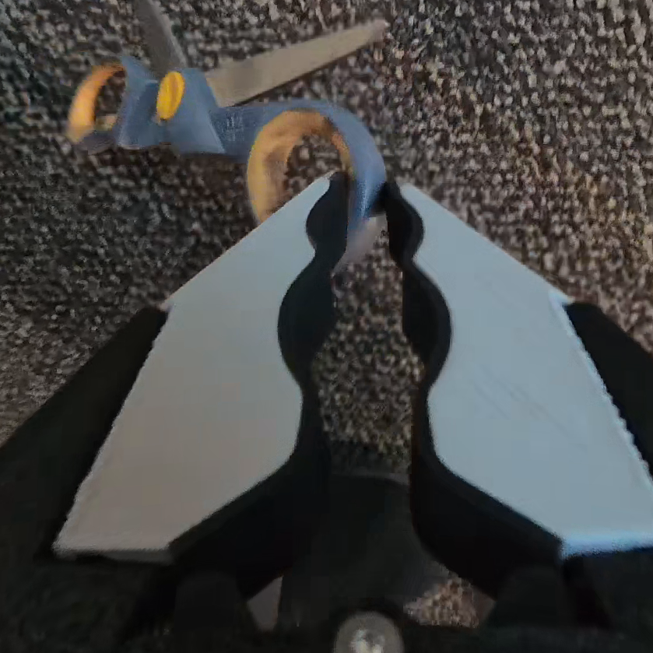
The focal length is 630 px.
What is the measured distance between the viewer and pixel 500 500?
0.069 metres

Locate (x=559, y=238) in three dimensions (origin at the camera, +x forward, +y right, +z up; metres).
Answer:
(0.276, 0.108, 0.041)

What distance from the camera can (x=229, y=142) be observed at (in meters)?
0.174

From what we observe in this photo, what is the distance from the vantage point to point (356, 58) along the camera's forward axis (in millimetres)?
257

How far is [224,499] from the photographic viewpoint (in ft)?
0.234

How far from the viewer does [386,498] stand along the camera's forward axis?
34.5 centimetres

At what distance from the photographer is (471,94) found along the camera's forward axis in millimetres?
253

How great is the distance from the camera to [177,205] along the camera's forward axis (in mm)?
317

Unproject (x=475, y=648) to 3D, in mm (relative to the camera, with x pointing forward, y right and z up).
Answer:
(55, 13, -26)

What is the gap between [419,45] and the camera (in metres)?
0.248

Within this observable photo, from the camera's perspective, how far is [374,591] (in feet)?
1.129
